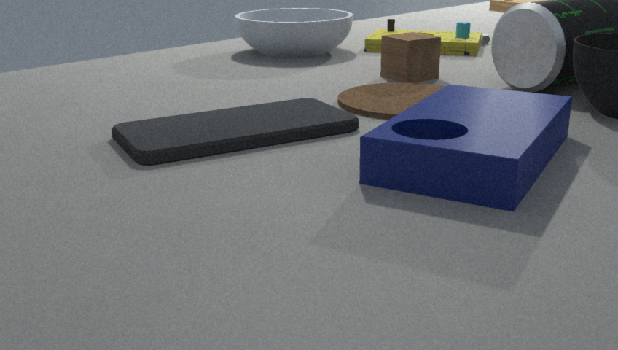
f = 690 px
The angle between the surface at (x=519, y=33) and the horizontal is 90°.
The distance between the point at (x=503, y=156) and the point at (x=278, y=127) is 14.9 centimeters.
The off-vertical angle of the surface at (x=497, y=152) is 89°.
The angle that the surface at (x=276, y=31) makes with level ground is 80°.
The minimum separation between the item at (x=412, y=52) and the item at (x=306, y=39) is 8.3 centimeters.
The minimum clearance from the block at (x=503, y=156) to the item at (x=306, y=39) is 22.3 centimeters.
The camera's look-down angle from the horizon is 20°.
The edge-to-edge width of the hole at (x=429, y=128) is 3.8 centimeters.
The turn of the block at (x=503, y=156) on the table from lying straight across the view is 61°.
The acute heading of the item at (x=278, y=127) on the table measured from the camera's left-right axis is 28°.
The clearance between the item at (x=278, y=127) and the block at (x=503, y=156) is 4.1 centimeters.
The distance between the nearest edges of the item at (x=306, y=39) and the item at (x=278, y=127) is 17.0 centimeters.
